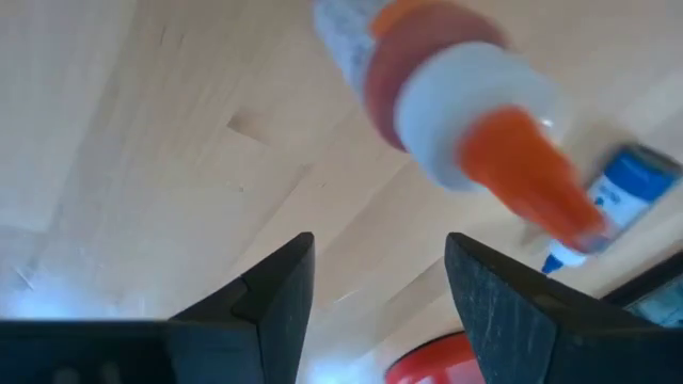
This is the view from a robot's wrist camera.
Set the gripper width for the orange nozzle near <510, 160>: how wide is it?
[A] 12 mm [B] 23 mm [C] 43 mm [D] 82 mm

[A]

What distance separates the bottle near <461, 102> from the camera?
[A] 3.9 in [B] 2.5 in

[B]

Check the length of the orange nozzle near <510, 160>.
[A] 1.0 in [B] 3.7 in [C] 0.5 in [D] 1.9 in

[A]

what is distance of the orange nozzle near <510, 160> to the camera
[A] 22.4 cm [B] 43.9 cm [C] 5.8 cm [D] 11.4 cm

[C]

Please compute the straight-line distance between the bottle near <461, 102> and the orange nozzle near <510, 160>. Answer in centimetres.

1.4 cm.

